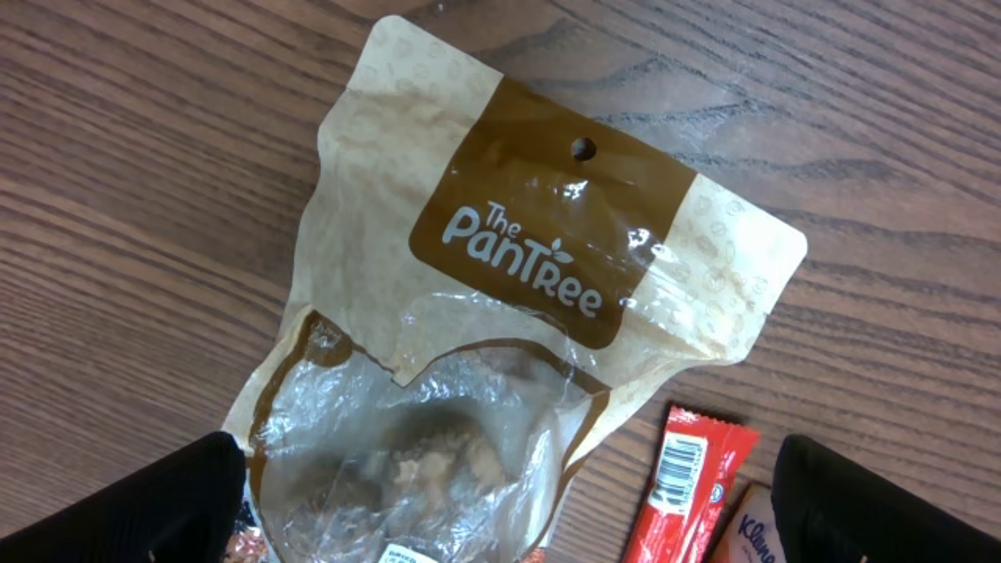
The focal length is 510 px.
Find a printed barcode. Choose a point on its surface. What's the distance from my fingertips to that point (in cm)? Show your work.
Where the fingertips would meet: pixel (496, 462), depth ≈ 9.5 cm
Printed barcode: pixel (682, 452), depth ≈ 18.9 cm
Forward = object depth - fingertip depth = 18.9 - 9.5 = 9.4 cm
Right of the fingertips ≈ 6.9 cm
Down from the fingertips ≈ 3.0 cm
Total distance = √(forward² + right² + down²) = √(9.4² + 6.9² + 3.0²) = 12.0 cm
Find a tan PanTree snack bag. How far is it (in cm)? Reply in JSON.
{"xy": [534, 268], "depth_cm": 15.4}
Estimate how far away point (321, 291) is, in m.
0.175
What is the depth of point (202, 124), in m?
0.173
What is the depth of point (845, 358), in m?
0.185
